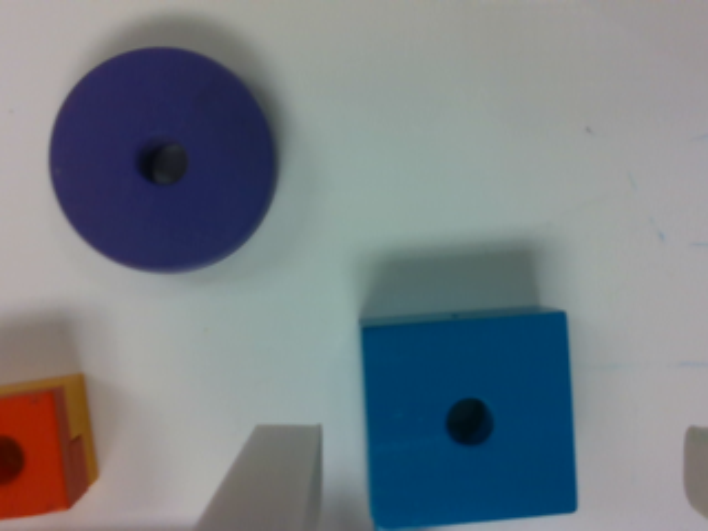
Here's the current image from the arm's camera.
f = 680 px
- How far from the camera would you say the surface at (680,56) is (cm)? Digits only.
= 25.9
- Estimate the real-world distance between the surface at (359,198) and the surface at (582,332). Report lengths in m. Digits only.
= 0.099
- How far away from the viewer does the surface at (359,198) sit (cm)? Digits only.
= 25.4
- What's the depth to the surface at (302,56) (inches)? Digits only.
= 9.9
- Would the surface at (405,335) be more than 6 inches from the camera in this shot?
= Yep
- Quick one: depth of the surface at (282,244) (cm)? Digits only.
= 25.3
